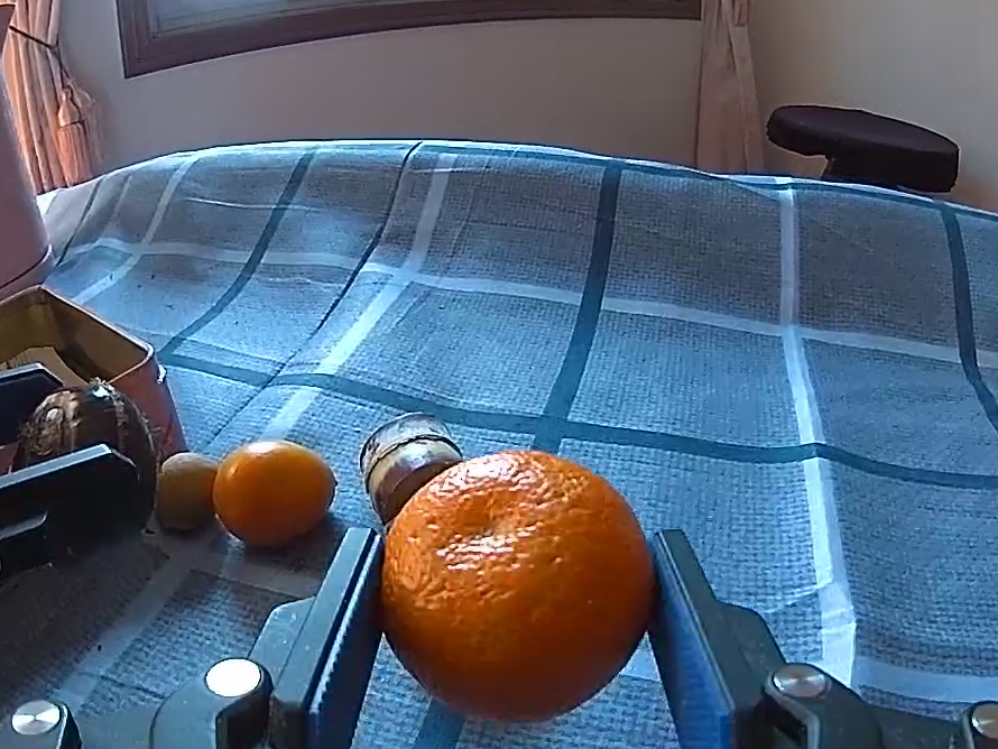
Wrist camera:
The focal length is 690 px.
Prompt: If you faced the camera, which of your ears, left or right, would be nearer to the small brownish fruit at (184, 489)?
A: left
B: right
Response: B

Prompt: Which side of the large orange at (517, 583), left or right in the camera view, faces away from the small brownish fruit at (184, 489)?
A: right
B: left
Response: A

